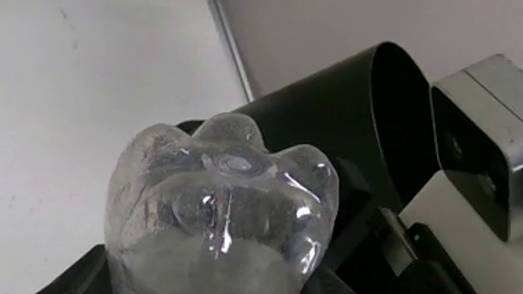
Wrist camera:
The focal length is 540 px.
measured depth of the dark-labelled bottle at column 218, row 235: 13.0 centimeters.
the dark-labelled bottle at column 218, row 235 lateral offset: 0.3 centimeters right.
